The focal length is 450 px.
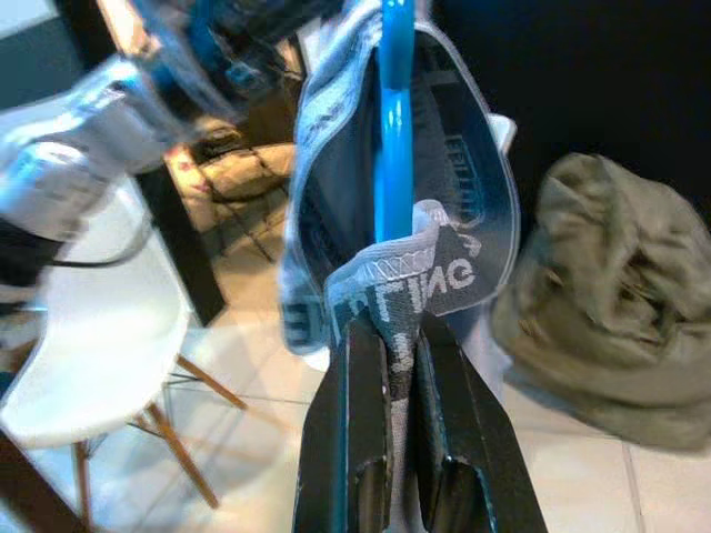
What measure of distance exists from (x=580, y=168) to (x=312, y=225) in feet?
3.75

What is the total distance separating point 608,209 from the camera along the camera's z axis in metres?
1.01

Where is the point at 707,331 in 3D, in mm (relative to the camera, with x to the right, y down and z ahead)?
(694, 146, 878)

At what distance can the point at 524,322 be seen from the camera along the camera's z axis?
1157 millimetres

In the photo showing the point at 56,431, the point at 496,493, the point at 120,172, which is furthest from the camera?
the point at 56,431

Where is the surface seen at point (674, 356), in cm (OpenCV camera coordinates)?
(63.7, 19.8, 88.5)

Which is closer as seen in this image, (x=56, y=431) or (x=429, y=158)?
(x=429, y=158)

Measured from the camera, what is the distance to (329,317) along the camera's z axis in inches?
3.99

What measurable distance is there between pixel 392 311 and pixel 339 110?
5.9cm

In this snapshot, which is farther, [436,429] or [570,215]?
[570,215]

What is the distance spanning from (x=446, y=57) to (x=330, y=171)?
4.3 centimetres

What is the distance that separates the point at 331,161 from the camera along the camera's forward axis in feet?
0.40

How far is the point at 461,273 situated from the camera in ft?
0.42

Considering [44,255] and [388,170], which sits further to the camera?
[44,255]

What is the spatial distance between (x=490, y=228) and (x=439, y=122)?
0.04 m

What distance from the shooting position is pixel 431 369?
7.8cm

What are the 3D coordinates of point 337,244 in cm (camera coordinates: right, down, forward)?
(-0.5, -0.4, 13.1)

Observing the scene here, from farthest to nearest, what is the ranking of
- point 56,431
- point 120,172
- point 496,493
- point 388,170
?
point 56,431 > point 120,172 > point 388,170 > point 496,493

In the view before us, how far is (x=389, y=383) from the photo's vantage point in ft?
0.27

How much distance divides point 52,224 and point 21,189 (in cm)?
2.7

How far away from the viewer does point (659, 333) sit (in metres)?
0.91

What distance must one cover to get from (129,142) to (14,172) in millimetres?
74

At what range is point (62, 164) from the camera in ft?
0.90
